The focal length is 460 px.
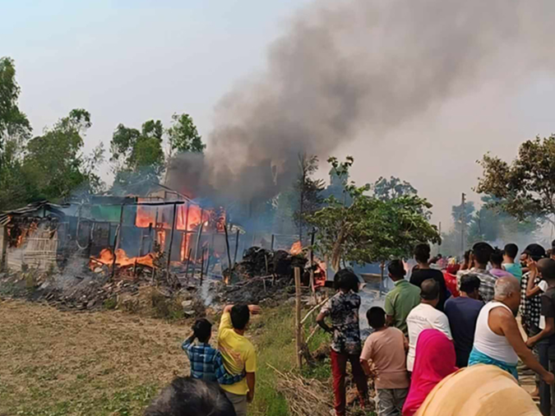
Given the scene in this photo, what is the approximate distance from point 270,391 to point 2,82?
3781 centimetres

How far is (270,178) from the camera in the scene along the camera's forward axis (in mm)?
34652

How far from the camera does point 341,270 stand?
5.52 m

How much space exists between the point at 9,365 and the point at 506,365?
9317 mm

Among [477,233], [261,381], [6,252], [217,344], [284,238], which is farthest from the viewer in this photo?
[477,233]

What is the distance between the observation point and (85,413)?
679cm

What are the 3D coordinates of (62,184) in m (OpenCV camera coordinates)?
(-17.66, -1.93, 38.60)

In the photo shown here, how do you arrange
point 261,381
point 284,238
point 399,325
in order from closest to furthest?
1. point 399,325
2. point 261,381
3. point 284,238

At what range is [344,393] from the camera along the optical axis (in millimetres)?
5250

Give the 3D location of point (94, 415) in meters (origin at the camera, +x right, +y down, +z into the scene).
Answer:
(-2.61, 2.96, 6.67)

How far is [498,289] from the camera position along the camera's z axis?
3692 millimetres

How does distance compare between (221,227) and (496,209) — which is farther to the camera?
(221,227)

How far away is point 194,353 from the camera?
157 inches

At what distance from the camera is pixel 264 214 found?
121ft

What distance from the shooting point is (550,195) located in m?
12.7

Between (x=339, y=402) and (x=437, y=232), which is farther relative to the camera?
(x=437, y=232)

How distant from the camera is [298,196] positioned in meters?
42.0

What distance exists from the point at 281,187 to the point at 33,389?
28.7m

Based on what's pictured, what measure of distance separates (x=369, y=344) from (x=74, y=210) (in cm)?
2583

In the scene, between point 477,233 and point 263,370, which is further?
point 477,233

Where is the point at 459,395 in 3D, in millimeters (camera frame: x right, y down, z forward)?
(434, 447, 1093)

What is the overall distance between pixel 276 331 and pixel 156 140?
129ft

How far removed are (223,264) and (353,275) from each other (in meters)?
19.2
